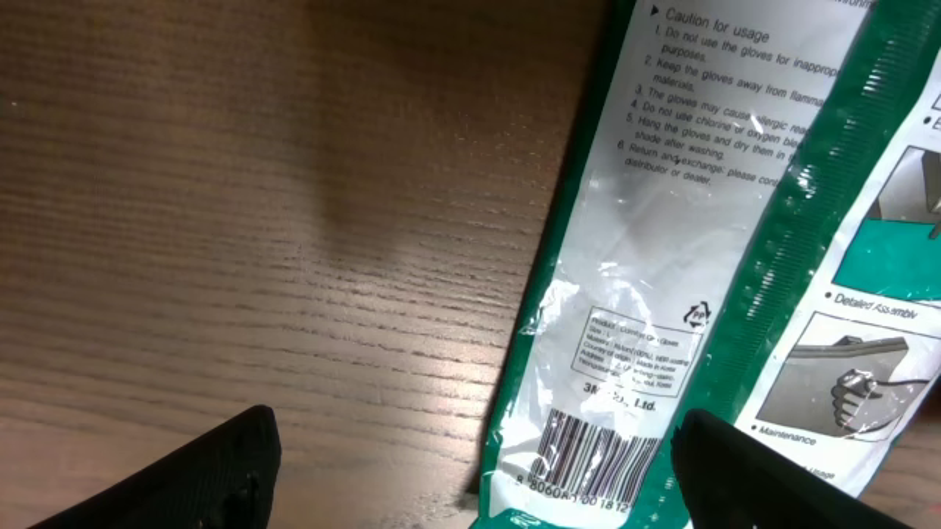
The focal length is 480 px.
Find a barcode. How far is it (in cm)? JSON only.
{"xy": [593, 462], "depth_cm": 15.2}
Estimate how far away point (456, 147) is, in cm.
13.2
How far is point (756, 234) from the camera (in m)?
0.128
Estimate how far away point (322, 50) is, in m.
0.123
